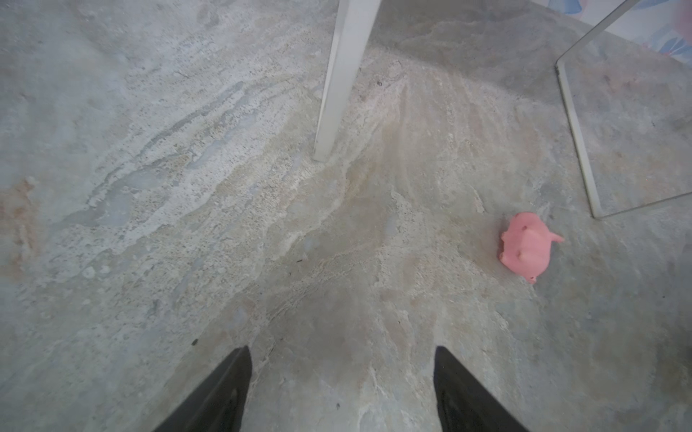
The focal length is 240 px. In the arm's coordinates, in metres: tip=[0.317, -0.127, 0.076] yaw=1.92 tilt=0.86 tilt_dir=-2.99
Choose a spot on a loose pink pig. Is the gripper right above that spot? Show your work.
Loose pink pig: pixel (526, 248)
Where the gripper would land: (318, 342)
Gap right in the picture ≈ 0.150 m
Gap up in the picture ≈ 0.058 m
Picture right, in the arm's axes = (cos(yaw), sin(yaw)) = (cos(1.92), sin(1.92)) = (-0.342, 0.940)
Picture up, in the arm's axes = (-sin(yaw), cos(yaw)) = (-0.940, -0.342)
Move = gap right × picture right + gap up × picture up = 0.150 × (-0.342, 0.940) + 0.058 × (-0.940, -0.342) = (-0.106, 0.121) m
New position = tip + move = (0.317, -0.127) + (-0.106, 0.121) = (0.211, -0.006) m
Length of the move = √((-0.106)² + 0.121²) = 0.161 m
Lined up (within 0.02 m)? 0.161 ≥ 0.02, so no
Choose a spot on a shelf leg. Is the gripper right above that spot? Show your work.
Shelf leg: pixel (342, 82)
Where the gripper would land: (318, 342)
Gap right in the picture ≈ -0.002 m
Gap up in the picture ≈ 0.119 m
Picture right, in the arm's axes = (cos(yaw), sin(yaw)) = (cos(1.92), sin(1.92)) = (-0.342, 0.940)
Picture up, in the arm's axes = (-sin(yaw), cos(yaw)) = (-0.940, -0.342)
Move = gap right × picture right + gap up × picture up = -0.002 × (-0.342, 0.940) + 0.119 × (-0.940, -0.342) = (-0.111, -0.043) m
New position = tip + move = (0.317, -0.127) + (-0.111, -0.043) = (0.206, -0.170) m
Length of the move = √((-0.111)² + (-0.043)²) = 0.119 m
Lined up (within 0.02 m)? 0.119 ≥ 0.02, so no
